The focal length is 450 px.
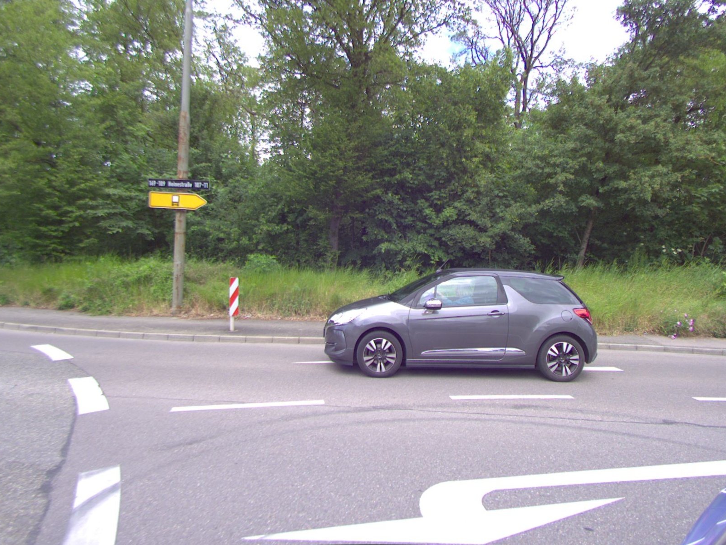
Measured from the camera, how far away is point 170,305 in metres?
11.2

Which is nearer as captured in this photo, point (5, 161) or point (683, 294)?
point (683, 294)

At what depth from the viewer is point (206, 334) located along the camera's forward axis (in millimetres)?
8623

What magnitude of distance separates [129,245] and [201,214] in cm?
286

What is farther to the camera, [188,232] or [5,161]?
[188,232]

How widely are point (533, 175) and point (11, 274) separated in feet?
51.1

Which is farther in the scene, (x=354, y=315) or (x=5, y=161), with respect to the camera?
(x=5, y=161)

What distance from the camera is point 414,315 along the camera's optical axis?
601cm

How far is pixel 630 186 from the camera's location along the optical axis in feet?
39.6

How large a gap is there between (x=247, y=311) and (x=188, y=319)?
1.34 metres

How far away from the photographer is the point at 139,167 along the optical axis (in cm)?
1670

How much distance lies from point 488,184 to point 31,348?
1144 centimetres

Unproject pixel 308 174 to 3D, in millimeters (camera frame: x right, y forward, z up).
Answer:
(-1664, 13810, 2887)

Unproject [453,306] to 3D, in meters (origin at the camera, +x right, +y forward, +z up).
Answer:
(1.21, 6.00, -0.43)

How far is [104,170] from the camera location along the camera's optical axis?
604 inches

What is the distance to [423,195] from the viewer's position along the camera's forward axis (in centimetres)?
1533

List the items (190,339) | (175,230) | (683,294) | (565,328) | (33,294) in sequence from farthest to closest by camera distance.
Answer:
(175,230), (33,294), (683,294), (190,339), (565,328)

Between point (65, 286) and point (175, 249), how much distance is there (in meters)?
3.91

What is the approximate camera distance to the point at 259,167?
17376 millimetres

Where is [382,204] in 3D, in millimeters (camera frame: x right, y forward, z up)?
(636, 14378, 2102)

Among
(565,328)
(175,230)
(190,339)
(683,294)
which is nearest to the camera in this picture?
(565,328)

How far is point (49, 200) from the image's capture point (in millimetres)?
14328

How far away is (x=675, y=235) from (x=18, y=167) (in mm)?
19992
